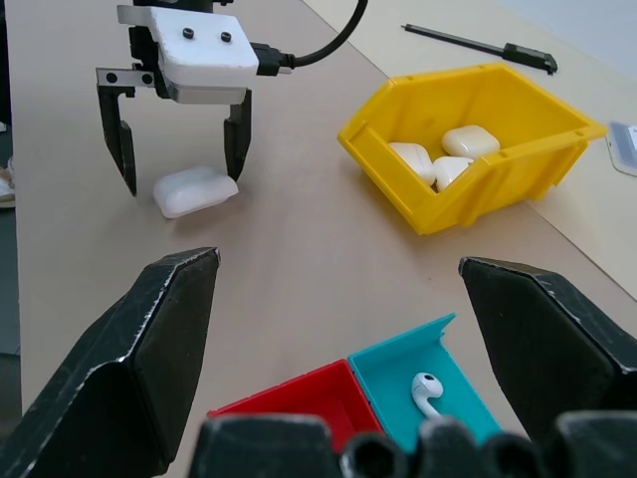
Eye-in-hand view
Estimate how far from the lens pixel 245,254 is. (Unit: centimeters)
26.6 cm
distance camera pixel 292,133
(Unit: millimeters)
363 mm
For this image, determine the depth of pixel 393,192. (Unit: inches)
11.6 in
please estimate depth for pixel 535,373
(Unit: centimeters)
7.2 cm
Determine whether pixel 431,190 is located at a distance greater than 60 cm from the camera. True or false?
False
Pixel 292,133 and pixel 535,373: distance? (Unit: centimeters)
32.1 cm
